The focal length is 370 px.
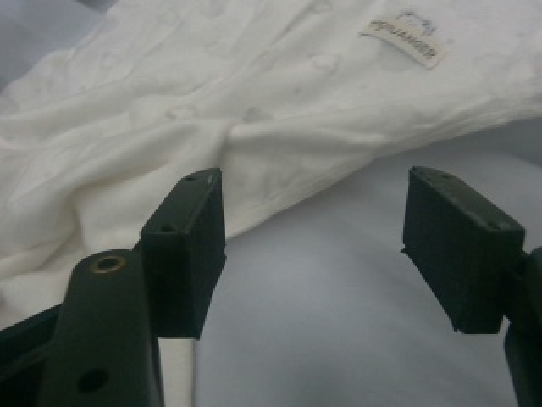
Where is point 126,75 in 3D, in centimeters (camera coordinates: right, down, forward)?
(-8.2, -7.3, 21.3)

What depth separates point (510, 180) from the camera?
13.0 cm

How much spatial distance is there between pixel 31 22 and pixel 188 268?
0.29 meters

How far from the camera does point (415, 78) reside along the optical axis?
159mm

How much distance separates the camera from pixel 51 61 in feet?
0.77

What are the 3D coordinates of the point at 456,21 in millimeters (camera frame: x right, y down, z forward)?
(86, -85, 165)

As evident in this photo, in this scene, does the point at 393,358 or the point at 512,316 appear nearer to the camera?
the point at 512,316

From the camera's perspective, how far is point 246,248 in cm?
15.2

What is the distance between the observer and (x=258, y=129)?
0.15 meters

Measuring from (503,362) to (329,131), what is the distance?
10.1 cm

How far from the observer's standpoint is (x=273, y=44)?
18.9 cm

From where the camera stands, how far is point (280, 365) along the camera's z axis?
0.429ft

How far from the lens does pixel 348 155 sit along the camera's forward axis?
151mm

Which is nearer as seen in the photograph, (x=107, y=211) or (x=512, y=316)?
(x=512, y=316)

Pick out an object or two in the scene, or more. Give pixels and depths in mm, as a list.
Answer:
- small woven label [400,41]: 169 mm

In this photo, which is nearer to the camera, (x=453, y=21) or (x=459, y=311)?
(x=459, y=311)

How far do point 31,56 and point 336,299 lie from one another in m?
0.26

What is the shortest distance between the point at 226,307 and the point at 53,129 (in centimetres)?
14.9
